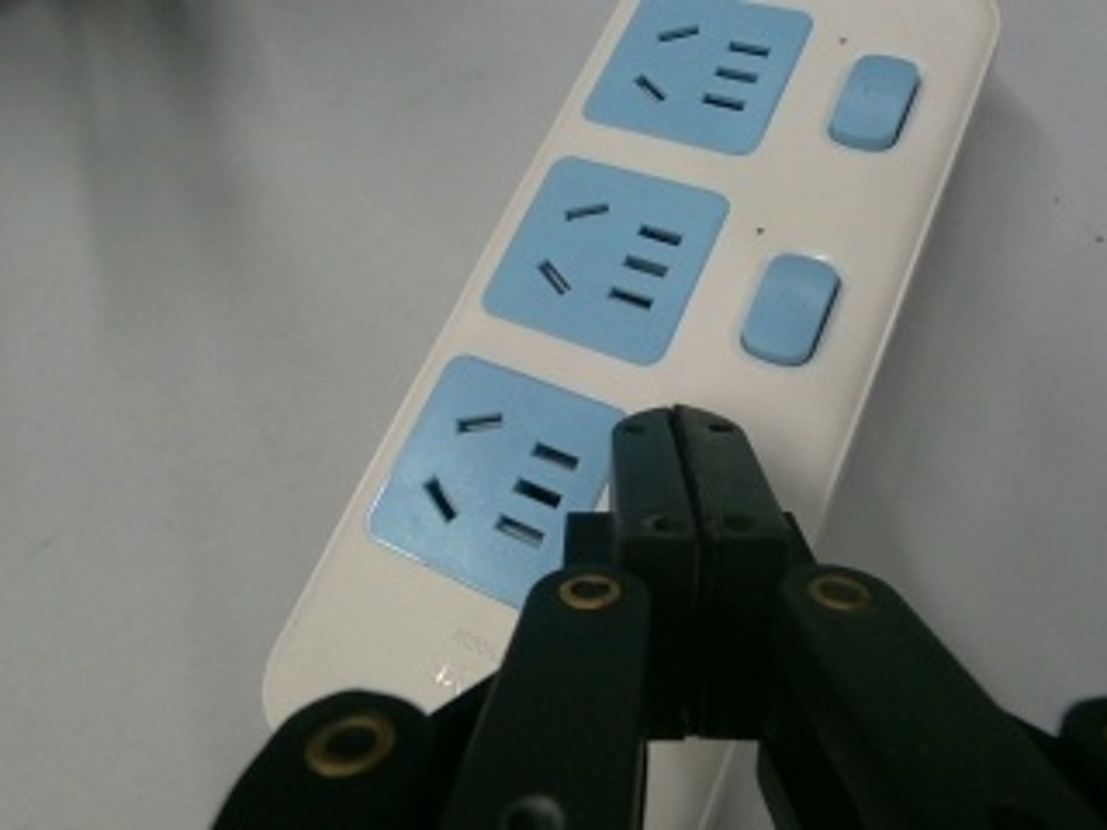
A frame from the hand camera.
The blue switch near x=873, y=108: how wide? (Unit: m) Around 0.011 m
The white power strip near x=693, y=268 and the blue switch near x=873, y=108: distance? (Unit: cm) Around 4.1 cm
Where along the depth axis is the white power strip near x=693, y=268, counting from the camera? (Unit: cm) Around 12.4 cm
